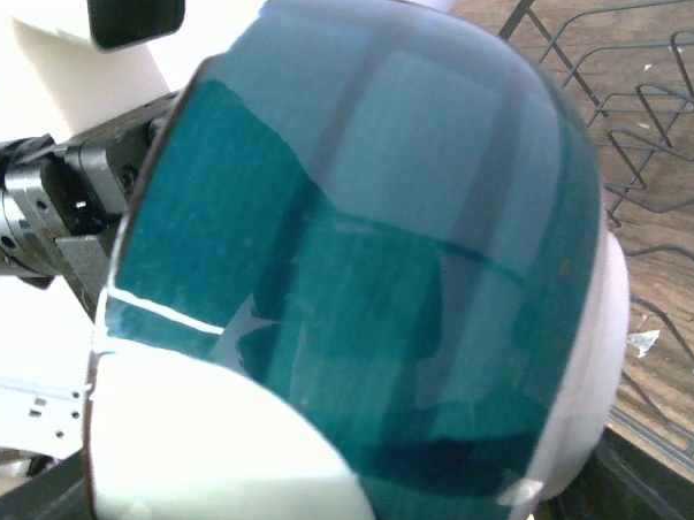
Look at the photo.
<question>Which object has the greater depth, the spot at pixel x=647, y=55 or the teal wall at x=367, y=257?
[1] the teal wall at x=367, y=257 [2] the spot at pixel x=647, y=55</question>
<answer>2</answer>
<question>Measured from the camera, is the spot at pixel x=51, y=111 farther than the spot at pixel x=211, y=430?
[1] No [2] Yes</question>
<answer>2</answer>
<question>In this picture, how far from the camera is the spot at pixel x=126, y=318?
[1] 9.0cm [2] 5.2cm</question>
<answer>2</answer>
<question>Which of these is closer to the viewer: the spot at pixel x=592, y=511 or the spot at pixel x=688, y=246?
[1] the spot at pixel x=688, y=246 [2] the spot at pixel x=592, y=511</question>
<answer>2</answer>
